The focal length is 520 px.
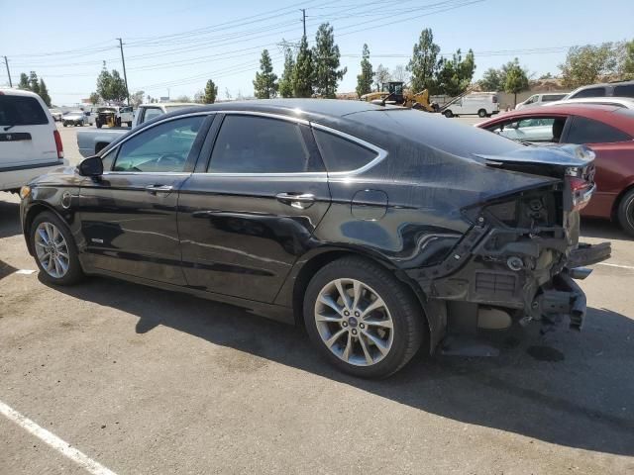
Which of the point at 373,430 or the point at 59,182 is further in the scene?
the point at 59,182

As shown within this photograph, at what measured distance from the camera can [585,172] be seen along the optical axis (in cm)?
312

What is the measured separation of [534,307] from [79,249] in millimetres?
3788

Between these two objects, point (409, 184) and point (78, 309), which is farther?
point (78, 309)

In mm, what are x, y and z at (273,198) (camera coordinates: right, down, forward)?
(-276, -251, 3350)

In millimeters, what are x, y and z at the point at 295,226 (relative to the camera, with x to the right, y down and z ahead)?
(-133, -71, 3266)

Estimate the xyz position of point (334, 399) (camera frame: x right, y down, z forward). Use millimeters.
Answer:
(102, 950, 3066)

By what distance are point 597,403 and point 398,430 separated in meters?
1.17

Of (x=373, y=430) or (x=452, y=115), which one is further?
(x=452, y=115)

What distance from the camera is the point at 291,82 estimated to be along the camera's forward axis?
5122 cm

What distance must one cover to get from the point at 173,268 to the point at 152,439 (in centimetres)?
151

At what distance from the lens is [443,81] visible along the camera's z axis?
6128 centimetres

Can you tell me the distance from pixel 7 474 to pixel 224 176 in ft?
6.91

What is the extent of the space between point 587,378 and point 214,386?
2.30 meters

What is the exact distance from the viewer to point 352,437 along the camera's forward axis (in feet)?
8.91

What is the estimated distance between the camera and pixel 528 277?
274 centimetres

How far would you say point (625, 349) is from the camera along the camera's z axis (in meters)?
3.56

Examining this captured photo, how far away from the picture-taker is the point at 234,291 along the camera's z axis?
3703 millimetres

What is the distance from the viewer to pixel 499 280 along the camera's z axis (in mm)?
2762

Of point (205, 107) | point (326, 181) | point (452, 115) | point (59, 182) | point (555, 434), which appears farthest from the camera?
point (452, 115)

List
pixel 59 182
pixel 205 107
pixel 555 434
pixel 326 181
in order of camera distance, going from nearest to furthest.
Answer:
pixel 555 434 < pixel 326 181 < pixel 205 107 < pixel 59 182

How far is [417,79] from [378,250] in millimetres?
62765

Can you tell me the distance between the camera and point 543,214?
9.33 feet
